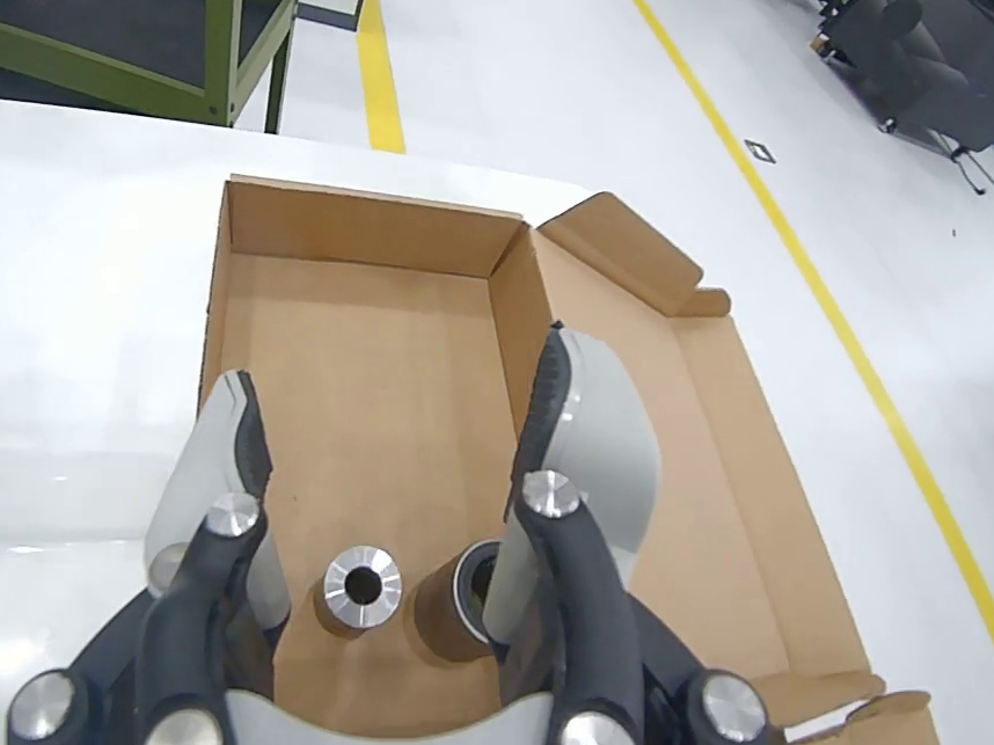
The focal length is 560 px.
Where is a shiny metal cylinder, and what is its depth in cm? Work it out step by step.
Location: (359, 588)
Edge pixels: (347, 549), (375, 626)
Span in the image = √((375 - 347)² + (626 - 549)²) = 82 px
True span ≈ 3.9 cm
Distance = focal length × true span / span in the image = 560 × 3.9 / 82 = 26.6 cm
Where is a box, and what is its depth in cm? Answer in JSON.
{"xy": [390, 329], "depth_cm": 41.0}
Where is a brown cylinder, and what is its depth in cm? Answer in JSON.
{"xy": [452, 597], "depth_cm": 26.4}
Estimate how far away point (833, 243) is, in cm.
198.5
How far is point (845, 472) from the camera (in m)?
1.371
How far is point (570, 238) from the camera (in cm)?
42.4
